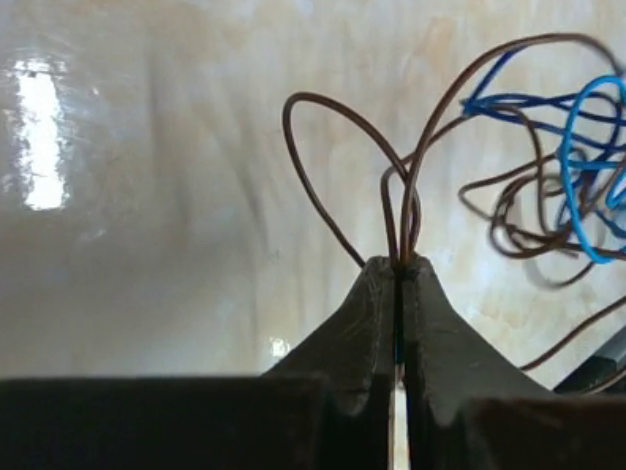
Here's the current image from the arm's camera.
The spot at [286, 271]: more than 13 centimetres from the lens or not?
Yes.
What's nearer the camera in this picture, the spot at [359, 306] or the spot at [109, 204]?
The spot at [359, 306].
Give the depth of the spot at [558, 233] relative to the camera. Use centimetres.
Approximately 31.0 centimetres.
